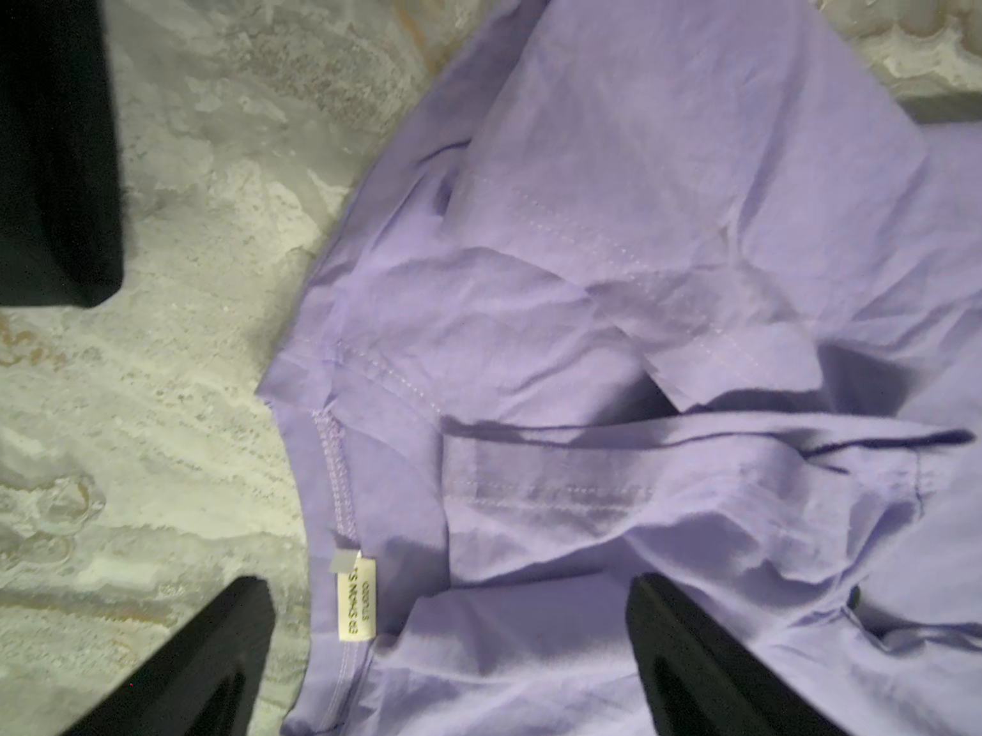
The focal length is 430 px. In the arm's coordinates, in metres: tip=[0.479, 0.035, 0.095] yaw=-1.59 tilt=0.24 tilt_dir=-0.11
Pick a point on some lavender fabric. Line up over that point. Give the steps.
Lavender fabric: at (683, 330)
Going straight down, the gripper lands at: (448, 448)
Error right in the image ~ 0.079 m
Error up in the image ~ 0.047 m
Image right, in the arm's axes = (cos(yaw), sin(yaw)) = (cos(-1.59), sin(-1.59)) = (-0.019, -1.000)
Image up, in the arm's axes = (-sin(yaw), cos(yaw)) = (1.000, -0.019)
Move = error right * image right + error up * image up = 0.079 * (-0.019, -1.000) + 0.047 * (1.000, -0.019) = (0.045, -0.080) m
Goal = tip + move = (0.479, 0.035) + (0.045, -0.080) = (0.524, -0.045) m
Length of the move = sqrt(0.045**2 + (-0.080)**2) = 0.092 m
Lined up to begin with (within 0.02 m)? 0.092 >= 0.02, so no
